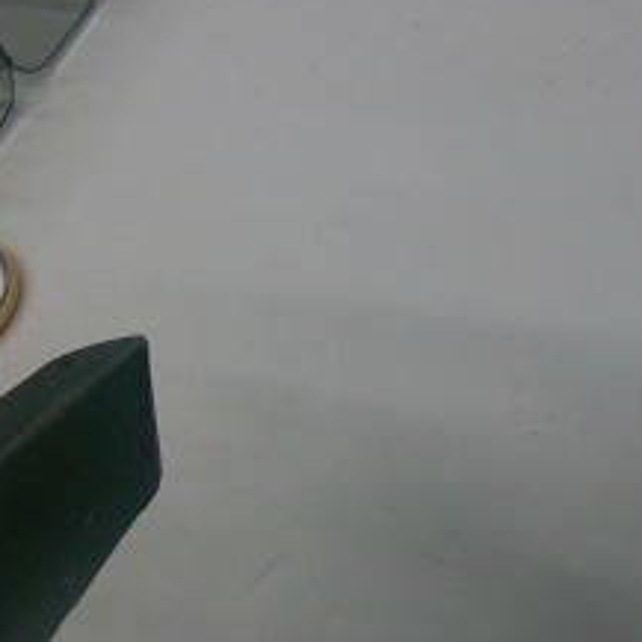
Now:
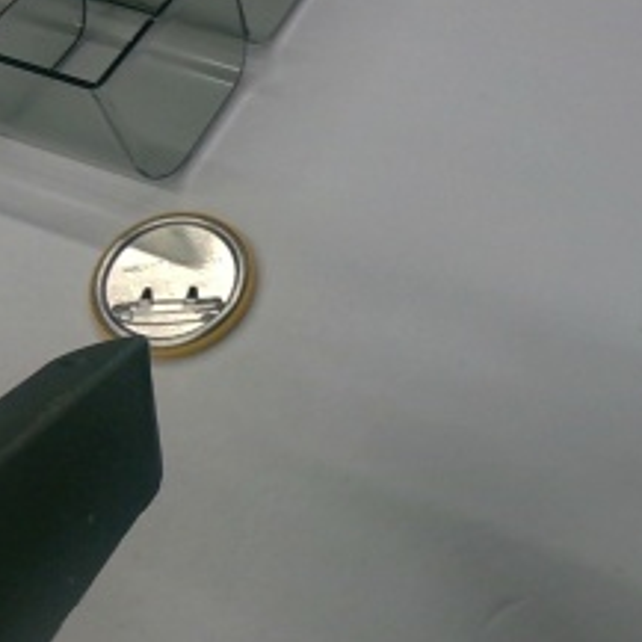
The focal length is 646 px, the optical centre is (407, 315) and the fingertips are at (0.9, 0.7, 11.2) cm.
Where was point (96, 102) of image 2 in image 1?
out of view
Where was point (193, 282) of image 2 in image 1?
out of view
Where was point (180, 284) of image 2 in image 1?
out of view
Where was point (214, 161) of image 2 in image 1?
out of view
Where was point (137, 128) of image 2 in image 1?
out of view
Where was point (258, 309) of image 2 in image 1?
[22, 318]
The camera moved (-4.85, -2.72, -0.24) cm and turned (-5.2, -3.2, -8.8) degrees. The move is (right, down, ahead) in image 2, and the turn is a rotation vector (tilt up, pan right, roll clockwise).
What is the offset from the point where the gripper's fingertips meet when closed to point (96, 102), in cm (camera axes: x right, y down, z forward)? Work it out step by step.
Same point in image 1: out of view, so can't triangulate
Depth by eye ≈ 15.2 cm
Right of the camera = (x − centre x) × depth / focal length = (96 − 407) × 15.2 / 646 = -7.3 cm
Down from the camera = (y − centre y) × depth / focal length = (102 − 315) × 15.2 / 646 = -5.0 cm
From the fingertips = (right, down, depth) − fingertips = (-7.3, -5.0, 15.2) − (0.9, 0.7, 11.2) = (-8.2, -5.7, 4.0) cm
Between the fingers? no
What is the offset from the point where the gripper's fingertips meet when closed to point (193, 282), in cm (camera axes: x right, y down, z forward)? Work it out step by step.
Same point in image 1: out of view, so can't triangulate
Depth by eye ≈ 17.4 cm
Right of the camera = (x − centre x) × depth / focal length = (193 − 407) × 17.4 / 646 = -5.8 cm
Down from the camera = (y − centre y) × depth / focal length = (282 − 315) × 17.4 / 646 = -0.9 cm
From the fingertips = (right, down, depth) − fingertips = (-5.8, -0.9, 17.4) − (0.9, 0.7, 11.2) = (-6.7, -1.6, 6.2) cm
Between the fingers? no
